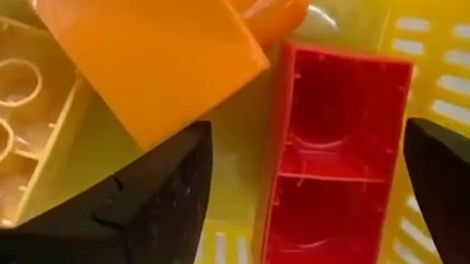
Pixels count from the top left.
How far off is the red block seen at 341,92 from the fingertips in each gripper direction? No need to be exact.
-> 6 millimeters right / 11 millimeters up / 8 millimeters forward
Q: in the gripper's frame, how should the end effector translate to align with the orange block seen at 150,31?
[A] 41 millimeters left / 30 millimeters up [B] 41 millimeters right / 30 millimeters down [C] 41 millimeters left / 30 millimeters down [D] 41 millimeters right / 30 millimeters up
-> A
